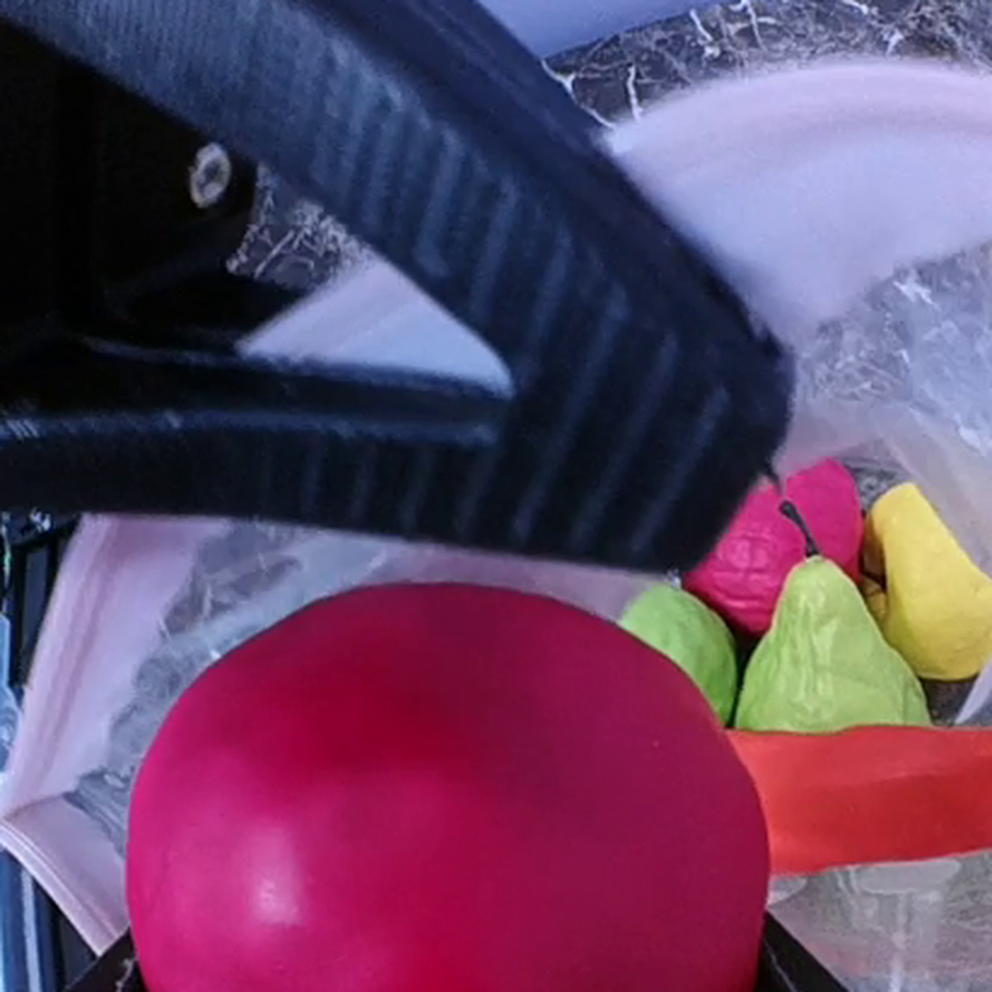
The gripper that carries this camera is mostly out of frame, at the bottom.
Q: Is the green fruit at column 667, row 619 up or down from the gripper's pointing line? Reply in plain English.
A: In the gripper's own frame, the vertical direction toward the green fruit at column 667, row 619 is down.
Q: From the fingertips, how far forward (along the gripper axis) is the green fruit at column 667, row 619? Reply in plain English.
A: 17.5 cm.
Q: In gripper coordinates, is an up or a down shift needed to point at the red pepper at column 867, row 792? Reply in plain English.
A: In the gripper frame, pointing straight at the red pepper at column 867, row 792 requires the gripper to move down.
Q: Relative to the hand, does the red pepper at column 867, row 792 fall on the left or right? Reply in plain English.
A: That's right.
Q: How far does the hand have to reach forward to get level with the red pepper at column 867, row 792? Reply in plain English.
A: The red pepper at column 867, row 792 is 6.0 cm ahead.
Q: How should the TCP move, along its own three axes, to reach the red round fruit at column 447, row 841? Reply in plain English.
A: Move 0.1 cm to the left, 3.5 cm up and 1.3 cm back.
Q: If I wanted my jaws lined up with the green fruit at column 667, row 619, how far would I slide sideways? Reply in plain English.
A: Estimate: 7.1 cm to the right.
